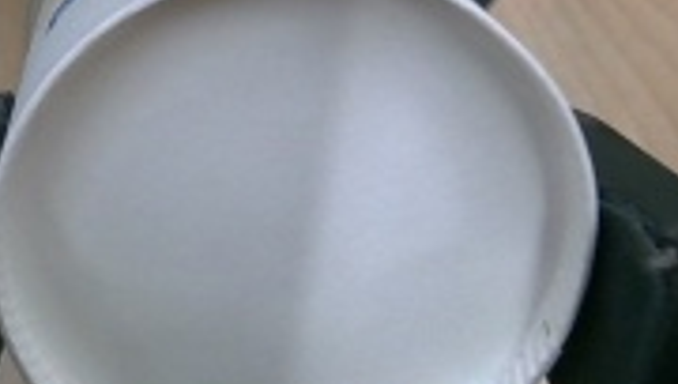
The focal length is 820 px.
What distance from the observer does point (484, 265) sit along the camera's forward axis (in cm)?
8.1

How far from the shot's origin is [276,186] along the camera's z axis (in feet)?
0.244

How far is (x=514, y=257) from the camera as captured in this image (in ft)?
0.267

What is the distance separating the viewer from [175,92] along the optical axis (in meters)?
0.069

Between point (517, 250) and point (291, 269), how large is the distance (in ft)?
0.069

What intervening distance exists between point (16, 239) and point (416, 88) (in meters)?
0.038

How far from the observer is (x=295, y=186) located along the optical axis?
2.94 inches

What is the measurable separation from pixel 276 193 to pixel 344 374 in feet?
0.065

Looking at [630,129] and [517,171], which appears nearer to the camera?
[517,171]

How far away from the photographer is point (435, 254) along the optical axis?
0.261 ft

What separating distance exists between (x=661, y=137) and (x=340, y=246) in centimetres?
18.0

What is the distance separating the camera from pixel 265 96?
0.071 meters

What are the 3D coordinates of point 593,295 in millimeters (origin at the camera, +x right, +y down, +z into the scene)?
(23, 10, 85)

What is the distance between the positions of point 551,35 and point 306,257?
0.190 m

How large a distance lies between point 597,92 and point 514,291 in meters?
0.171

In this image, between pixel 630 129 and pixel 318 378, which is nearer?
pixel 318 378

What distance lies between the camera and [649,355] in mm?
78

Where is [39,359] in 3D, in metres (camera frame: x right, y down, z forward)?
(-0.028, 0.016, 0.075)

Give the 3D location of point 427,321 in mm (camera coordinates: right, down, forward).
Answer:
(8, 12, 82)

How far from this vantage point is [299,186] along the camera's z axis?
2.94 inches
